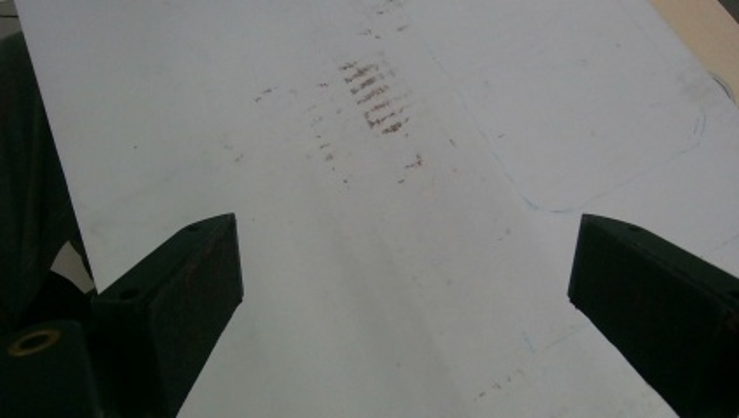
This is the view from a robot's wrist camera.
**nearer the camera? pixel (710, 91) or pixel (91, 253)**
pixel (91, 253)

**What distance separates pixel (532, 108) from the camera? (in m)**
approx. 0.305 m

**Measure pixel (638, 337) to pixel (105, 39), straight line. (in m)**
approx. 0.399 m

**Determine whether pixel (516, 229) is positioned farther from the camera than pixel (638, 337). (Y/N)**
Y

**Is the camera more than 0.7 m away from pixel (105, 39)? (Y/N)**
N

**Please tell me the depth of pixel (607, 195) as seen from the camera. (in m)**
approx. 0.286 m

